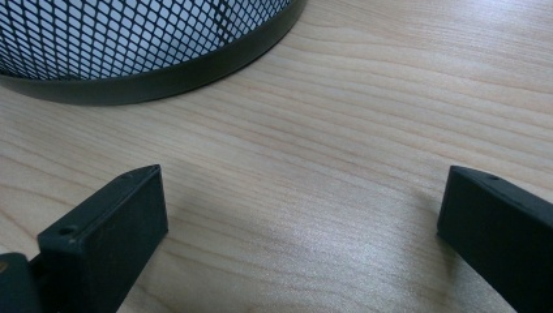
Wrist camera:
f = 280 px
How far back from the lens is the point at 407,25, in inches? 5.8 in
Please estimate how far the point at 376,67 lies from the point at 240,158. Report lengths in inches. 3.1 in
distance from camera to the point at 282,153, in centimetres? 11.5 cm
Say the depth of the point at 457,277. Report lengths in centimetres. 8.6 cm
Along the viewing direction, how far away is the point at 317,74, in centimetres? 13.3 cm
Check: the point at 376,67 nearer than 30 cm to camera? yes
